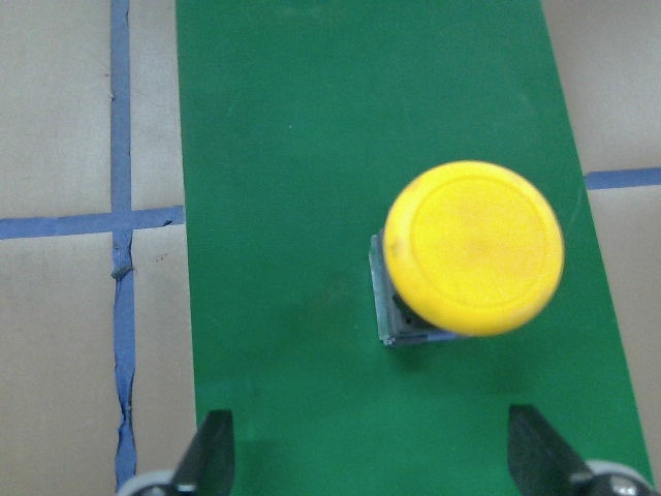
Question: How far does the surface at (405, 250) lie from the point of view of this shot? Use a full sentence.
Answer: The estimated depth of the surface at (405, 250) from the camera is 12.2 cm.

Question: Estimate how far from the lens the surface at (587, 29) is. Use a full sentence.
Answer: Looking through the camera, the surface at (587, 29) is about 27.9 cm away.

Question: Report the depth value at the surface at (378, 273). Use a full sentence.
Answer: In camera coordinates, the surface at (378, 273) has a depth of 16.5 cm.

Question: Range to the surface at (511, 65)? Use a full sentence.
Answer: The surface at (511, 65) appears at a camera distance of 19.3 cm.

Question: From this vantage point, how far off is the surface at (45, 129)? Use a full sentence.
Answer: From the lens, the surface at (45, 129) is about 25.1 cm away.

Question: For this image, determine the depth of the surface at (117, 320). Use a full sentence.
Answer: The camera sees the surface at (117, 320) at a depth of 23.2 cm.

